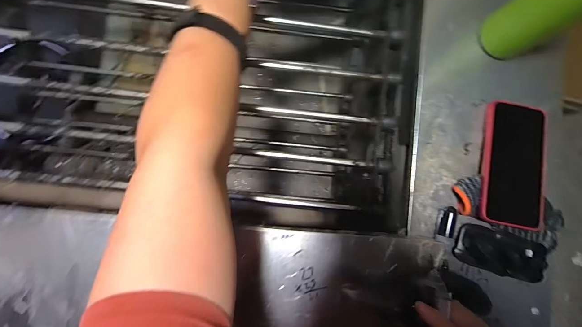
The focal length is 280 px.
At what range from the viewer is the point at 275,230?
0.35 metres

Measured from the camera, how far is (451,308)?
1.008 ft

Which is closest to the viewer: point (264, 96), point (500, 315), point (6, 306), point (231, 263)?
point (231, 263)

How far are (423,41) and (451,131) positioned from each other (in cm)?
12.8

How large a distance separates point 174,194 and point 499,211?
0.60 meters

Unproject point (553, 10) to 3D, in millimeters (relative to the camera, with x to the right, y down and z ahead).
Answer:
(284, -165, 296)

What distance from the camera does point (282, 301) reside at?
34.5cm

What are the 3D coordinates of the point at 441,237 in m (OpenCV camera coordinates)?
(0.199, 0.099, 0.365)

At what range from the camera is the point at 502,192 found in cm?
51.9

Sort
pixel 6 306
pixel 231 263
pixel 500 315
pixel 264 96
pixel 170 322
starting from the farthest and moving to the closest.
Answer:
pixel 264 96
pixel 500 315
pixel 6 306
pixel 231 263
pixel 170 322

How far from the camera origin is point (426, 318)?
0.31m

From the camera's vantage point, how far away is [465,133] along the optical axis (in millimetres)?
375

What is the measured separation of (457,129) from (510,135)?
0.18 meters

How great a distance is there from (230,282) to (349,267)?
8.32 inches

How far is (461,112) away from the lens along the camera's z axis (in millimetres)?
372

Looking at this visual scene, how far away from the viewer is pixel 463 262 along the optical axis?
13.92 inches

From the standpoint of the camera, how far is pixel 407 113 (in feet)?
1.24

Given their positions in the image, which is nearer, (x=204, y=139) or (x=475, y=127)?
(x=204, y=139)

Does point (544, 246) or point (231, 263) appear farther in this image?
point (544, 246)

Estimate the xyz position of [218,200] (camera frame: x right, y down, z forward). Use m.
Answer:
(-0.053, 0.027, 0.202)

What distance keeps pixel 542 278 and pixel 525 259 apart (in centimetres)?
2.6

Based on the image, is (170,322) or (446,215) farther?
(446,215)

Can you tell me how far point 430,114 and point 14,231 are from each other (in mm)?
547
